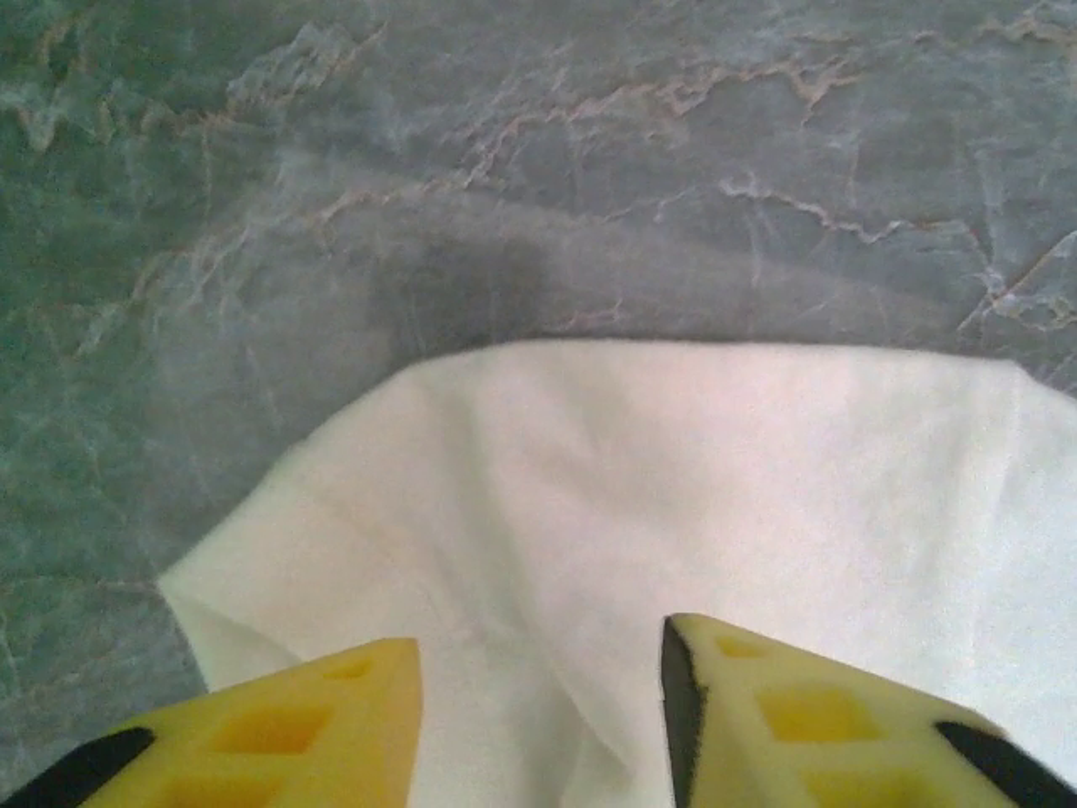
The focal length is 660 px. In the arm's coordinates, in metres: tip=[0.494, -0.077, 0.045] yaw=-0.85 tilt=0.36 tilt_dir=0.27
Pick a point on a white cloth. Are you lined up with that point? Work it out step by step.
White cloth: at (514, 505)
Spot straight below the gripper: (516, 577)
Offset right in the image ≈ 0.000 m
Offset up in the image ≈ 0.014 m
Image right, in the arm's axes = (cos(yaw), sin(yaw)) = (cos(-0.85), sin(-0.85)) = (0.660, -0.751)
Image up, in the arm's axes = (-sin(yaw), cos(yaw)) = (0.751, 0.660)
Move = offset right * image right + offset up * image up = 0.000 * (0.660, -0.751) + 0.014 * (0.751, 0.660) = (0.011, 0.009) m
New position = tip + move = (0.494, -0.077) + (0.011, 0.009) = (0.505, -0.068) m
Length of the move = sqrt(0.011^2 + 0.009^2) = 0.014 m
Lined up (within 0.02 m)? 0.014 < 0.02, so yes
